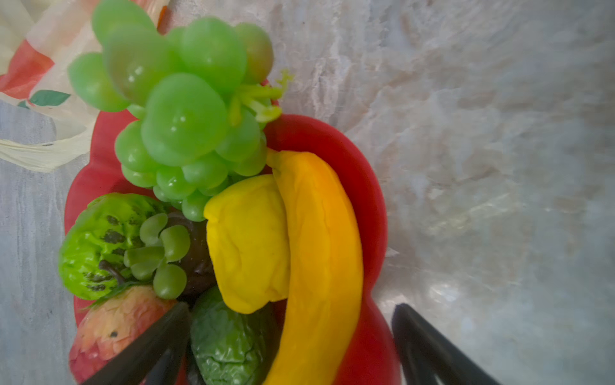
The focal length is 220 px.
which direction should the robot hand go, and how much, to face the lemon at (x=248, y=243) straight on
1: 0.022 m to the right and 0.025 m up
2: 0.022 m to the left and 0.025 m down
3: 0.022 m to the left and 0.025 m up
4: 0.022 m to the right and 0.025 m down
3
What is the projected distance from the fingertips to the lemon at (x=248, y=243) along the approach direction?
0.016 m
